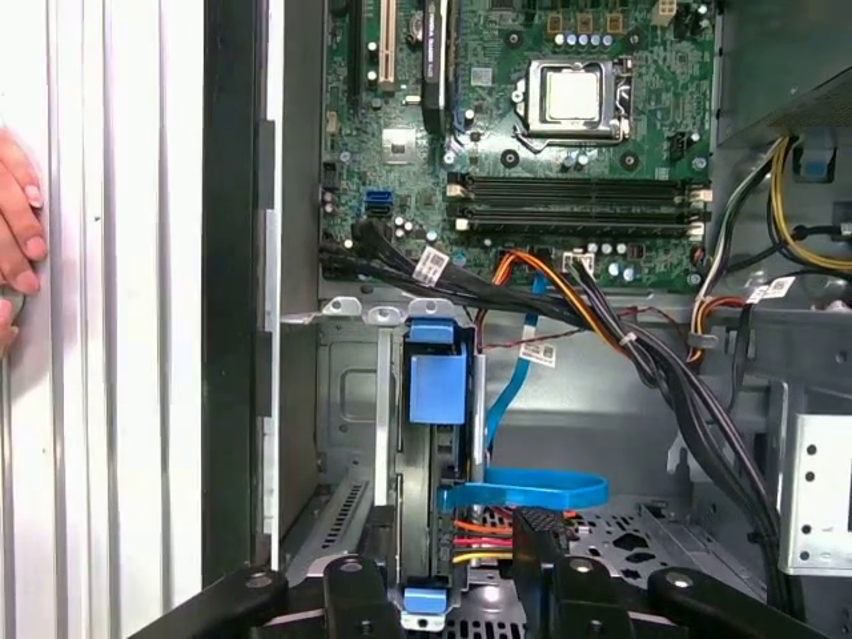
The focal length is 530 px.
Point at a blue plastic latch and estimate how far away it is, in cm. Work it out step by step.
Location: (418, 599)
Endpoints: (404, 601), (446, 601)
Span in the image = 446 - 404 = 42 px
True span: about 1.7 cm
Depth = focal length * true span / span in the image = 530 * 1.7 / 42 = 21.5 cm
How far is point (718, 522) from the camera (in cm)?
31.3
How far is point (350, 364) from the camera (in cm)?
36.0
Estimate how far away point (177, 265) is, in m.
0.367
